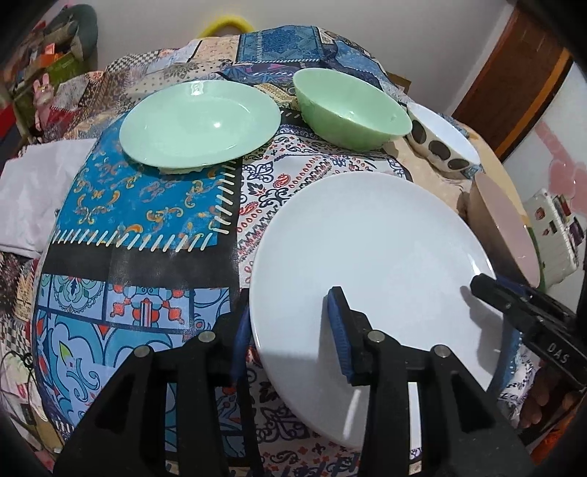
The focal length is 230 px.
The picture puts pixel column 287, row 85 at a depth of 0.267 m.
Pixel column 183, row 109 sits 0.222 m from the camera.
The real-world distance between pixel column 287, row 85 and pixel column 300, row 147 is approximately 0.140 m.
Pixel column 329, row 365 sits 0.095 m from the camera.
